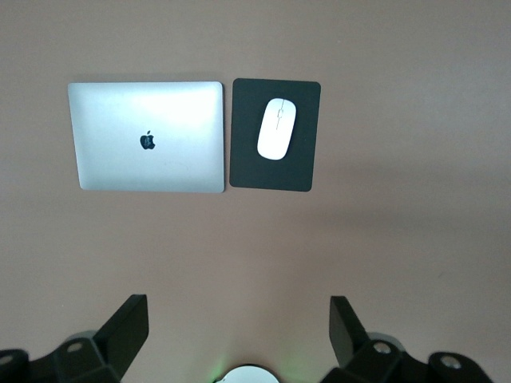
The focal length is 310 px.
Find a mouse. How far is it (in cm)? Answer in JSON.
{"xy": [277, 124], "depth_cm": 57.6}
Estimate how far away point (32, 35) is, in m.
0.584
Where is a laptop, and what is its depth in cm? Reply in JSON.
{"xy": [146, 136], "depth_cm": 60.7}
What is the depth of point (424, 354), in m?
0.678
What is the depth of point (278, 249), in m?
0.647
